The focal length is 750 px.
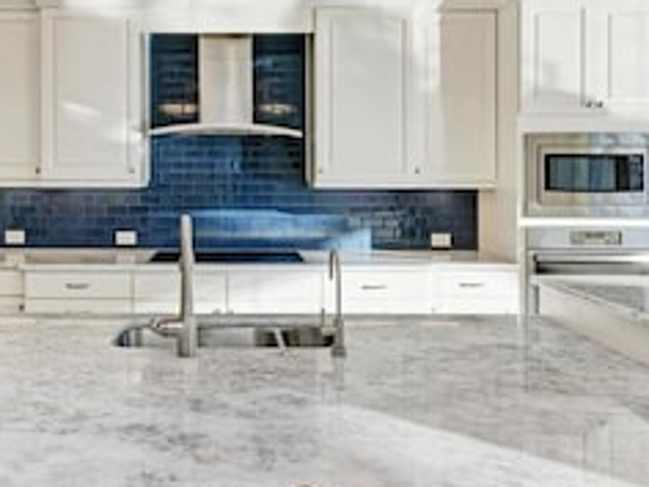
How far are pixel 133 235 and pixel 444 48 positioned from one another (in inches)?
77.9

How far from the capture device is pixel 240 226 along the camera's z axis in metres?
4.21

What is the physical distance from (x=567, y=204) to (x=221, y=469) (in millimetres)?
2954

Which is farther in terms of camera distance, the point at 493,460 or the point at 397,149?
the point at 397,149

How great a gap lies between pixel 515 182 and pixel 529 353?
77.7 inches

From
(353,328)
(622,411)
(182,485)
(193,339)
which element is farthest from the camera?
(353,328)

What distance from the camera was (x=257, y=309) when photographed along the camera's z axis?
3.67m

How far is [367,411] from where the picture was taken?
148cm

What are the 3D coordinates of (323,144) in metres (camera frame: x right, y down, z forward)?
(-0.03, -0.53, 3.91)

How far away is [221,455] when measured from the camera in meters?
1.23

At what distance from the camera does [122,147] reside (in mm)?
3794

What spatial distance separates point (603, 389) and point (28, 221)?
10.9 ft

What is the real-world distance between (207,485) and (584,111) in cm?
317

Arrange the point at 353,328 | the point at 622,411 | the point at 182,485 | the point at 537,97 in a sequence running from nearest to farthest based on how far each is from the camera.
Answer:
the point at 182,485, the point at 622,411, the point at 353,328, the point at 537,97

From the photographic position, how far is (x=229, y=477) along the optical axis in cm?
115

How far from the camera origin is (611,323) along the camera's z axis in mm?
2062

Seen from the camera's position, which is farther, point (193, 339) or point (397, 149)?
point (397, 149)

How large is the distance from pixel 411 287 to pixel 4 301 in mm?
2009

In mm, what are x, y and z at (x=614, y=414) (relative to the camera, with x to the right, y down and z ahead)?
(524, 306, 1510)

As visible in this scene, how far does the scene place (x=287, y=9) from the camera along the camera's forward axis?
3.78 metres

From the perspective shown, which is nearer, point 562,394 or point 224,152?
point 562,394

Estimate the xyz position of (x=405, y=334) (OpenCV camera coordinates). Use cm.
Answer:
(21, 24, 213)

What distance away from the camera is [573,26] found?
3.71 meters
